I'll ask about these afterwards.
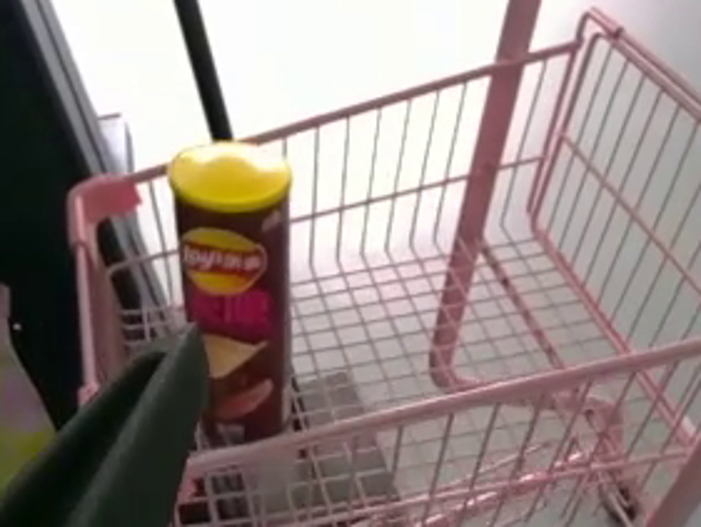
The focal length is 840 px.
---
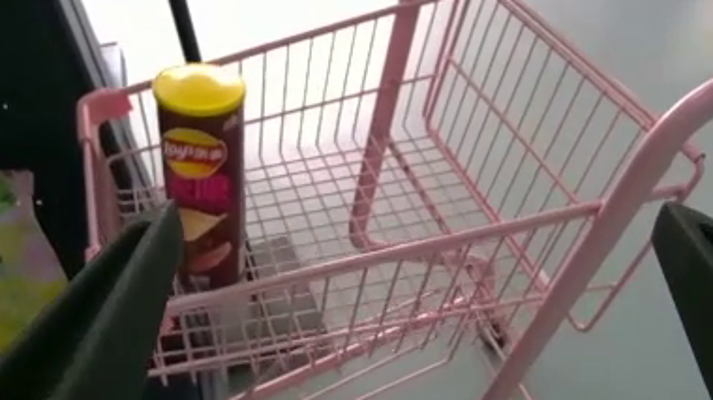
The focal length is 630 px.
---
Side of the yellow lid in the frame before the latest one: left.
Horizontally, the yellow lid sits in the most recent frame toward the left.
